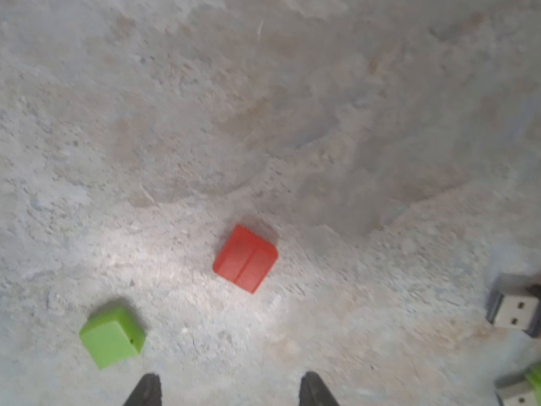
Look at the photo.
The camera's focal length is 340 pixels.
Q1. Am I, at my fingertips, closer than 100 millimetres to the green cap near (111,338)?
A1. Yep.

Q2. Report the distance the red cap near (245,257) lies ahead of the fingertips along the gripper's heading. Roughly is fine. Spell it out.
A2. Thirty millimetres.

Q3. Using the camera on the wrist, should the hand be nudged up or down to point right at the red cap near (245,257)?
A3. Up.

